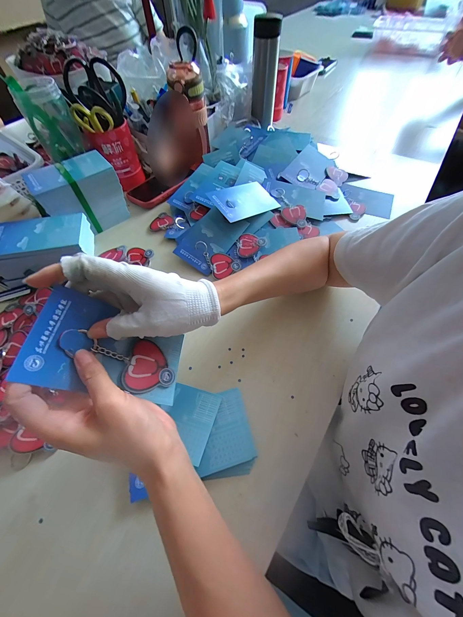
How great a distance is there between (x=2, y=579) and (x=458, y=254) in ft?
1.654

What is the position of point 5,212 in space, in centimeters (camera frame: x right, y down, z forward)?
(-38.6, -16.4, 40.9)

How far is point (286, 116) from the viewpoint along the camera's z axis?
0.848 m

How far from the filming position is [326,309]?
1.259ft

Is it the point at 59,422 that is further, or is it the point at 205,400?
the point at 205,400

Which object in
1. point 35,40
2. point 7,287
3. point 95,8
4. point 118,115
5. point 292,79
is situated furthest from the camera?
point 95,8

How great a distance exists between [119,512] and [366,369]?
0.312 metres

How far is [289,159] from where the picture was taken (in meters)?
0.566

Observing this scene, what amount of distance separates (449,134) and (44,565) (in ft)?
4.863

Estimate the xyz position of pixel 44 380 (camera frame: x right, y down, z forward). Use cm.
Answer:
(-14.8, 5.7, 18.9)

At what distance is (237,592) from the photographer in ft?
0.608

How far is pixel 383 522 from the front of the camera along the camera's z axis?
0.217 meters

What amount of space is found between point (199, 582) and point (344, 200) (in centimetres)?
61.8

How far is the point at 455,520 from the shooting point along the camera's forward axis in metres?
0.171

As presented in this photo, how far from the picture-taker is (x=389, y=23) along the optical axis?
1.454 metres

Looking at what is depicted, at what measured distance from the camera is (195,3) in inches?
23.48

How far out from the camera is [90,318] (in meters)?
0.213

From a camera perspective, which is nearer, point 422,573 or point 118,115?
point 422,573

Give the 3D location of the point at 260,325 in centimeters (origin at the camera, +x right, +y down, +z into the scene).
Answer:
(4.5, 2.7, 36.6)

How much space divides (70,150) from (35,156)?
0.321 ft

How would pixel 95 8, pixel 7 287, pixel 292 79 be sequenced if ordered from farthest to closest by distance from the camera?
pixel 95 8
pixel 292 79
pixel 7 287

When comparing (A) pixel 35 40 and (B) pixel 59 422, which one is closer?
(B) pixel 59 422

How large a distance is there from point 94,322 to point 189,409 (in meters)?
0.157
